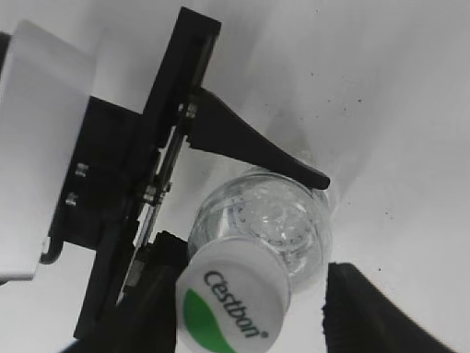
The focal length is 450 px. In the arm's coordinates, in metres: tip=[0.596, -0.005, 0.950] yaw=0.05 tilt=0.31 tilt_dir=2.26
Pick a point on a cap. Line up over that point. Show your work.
Cap: at (232, 313)
Going straight down, the gripper lands at: (251, 299)
Offset right in the image ≈ -0.003 m
Offset up in the image ≈ -0.001 m
Image right, in the arm's axes = (cos(yaw), sin(yaw)) = (cos(0.05), sin(0.05)) = (0.999, 0.050)
Image up, in the arm's axes = (-sin(yaw), cos(yaw)) = (-0.050, 0.999)
Move = offset right × image right + offset up × image up = -0.003 × (0.999, 0.050) + (-0.001) × (-0.050, 0.999) = (-0.003, -0.001) m
Goal = tip + move = (0.596, -0.005) + (-0.003, -0.001) = (0.593, -0.006) m
Length of the move = √((-0.003)² + (-0.001)²) = 0.003 m
Lined up to begin with (within 0.02 m)? 0.003 < 0.02, so yes
